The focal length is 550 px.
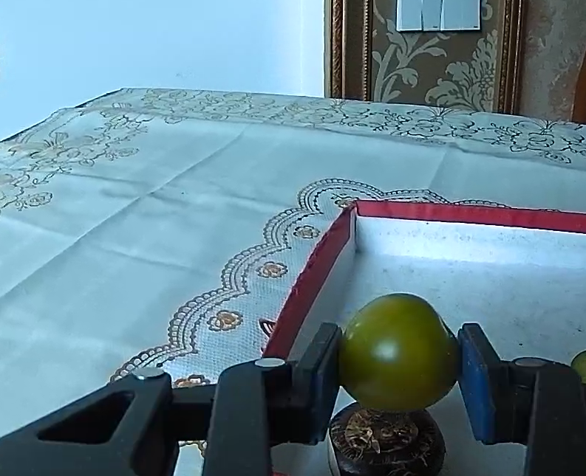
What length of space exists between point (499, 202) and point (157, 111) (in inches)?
16.54

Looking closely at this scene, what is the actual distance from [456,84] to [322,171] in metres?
0.633

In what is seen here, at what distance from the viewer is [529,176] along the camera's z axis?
432 mm

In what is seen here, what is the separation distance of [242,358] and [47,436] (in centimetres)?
18.4

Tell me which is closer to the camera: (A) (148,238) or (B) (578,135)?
(A) (148,238)

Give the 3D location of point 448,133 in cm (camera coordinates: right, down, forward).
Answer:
(15.8, -10.7, 54.4)

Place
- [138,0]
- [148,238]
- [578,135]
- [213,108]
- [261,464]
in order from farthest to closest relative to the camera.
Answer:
[138,0] > [213,108] > [578,135] > [148,238] > [261,464]

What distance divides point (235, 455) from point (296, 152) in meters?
0.440

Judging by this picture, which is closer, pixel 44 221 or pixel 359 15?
pixel 44 221

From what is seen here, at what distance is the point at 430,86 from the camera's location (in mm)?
959

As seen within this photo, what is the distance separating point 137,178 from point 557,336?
0.351 m

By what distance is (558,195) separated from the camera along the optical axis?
397mm

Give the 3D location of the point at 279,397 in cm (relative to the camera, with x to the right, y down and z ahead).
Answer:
(-0.3, 3.1, 10.6)

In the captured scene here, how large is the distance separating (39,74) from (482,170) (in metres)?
0.709

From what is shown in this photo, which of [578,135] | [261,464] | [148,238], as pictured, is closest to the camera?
[261,464]

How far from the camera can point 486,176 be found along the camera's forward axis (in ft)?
1.418

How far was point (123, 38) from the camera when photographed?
0.818 m

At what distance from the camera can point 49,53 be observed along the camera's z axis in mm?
796

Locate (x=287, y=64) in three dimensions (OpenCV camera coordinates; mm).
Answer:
(-14, -284, 885)

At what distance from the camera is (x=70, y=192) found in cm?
44.1

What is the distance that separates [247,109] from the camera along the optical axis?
637 mm

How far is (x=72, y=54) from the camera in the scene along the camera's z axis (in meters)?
0.807

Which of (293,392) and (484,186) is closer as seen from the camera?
(293,392)
